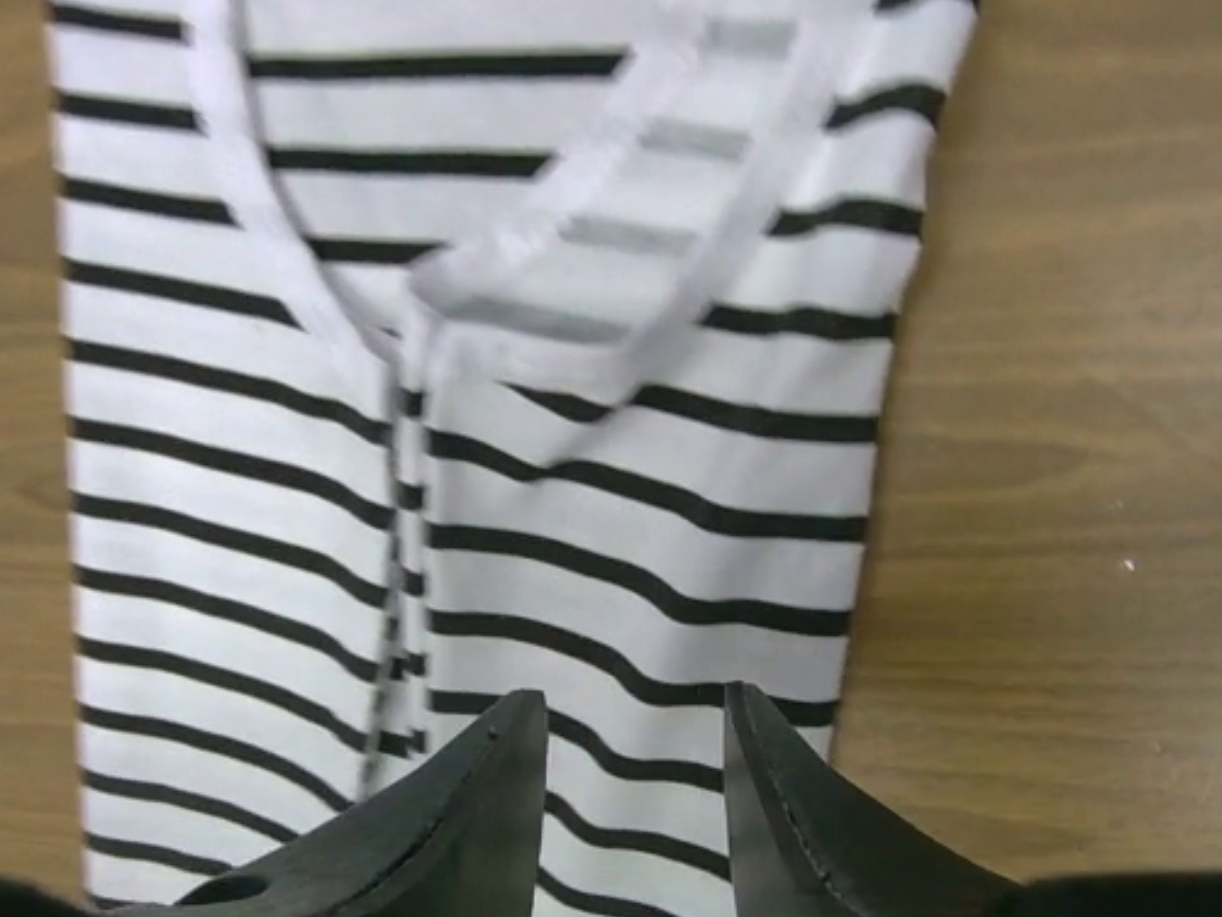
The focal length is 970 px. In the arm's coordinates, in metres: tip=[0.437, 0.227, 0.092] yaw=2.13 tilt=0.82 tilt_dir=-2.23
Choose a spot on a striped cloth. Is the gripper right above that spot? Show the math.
Striped cloth: at (479, 303)
Going straight down, the gripper lands at: (723, 654)
Offset right in the image ~ -0.051 m
Offset up in the image ~ 0.072 m
Image right, in the arm's axes = (cos(yaw), sin(yaw)) = (cos(2.13), sin(2.13)) = (-0.531, 0.848)
Image up, in the arm's axes = (-sin(yaw), cos(yaw)) = (-0.848, -0.531)
Move = offset right * image right + offset up * image up = -0.051 * (-0.531, 0.848) + 0.072 * (-0.848, -0.531) = (-0.034, -0.081) m
New position = tip + move = (0.437, 0.227) + (-0.034, -0.081) = (0.403, 0.146) m
Distance to move = sqrt((-0.034)**2 + (-0.081)**2) = 0.088 m
Lined up (within 0.02 m)? 0.088 >= 0.02, so no
